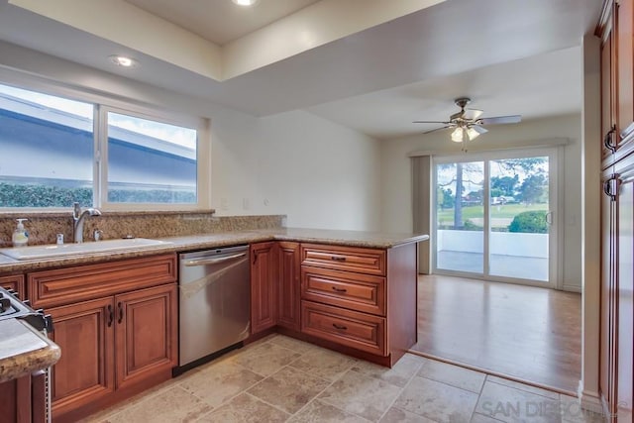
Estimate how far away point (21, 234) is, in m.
1.954
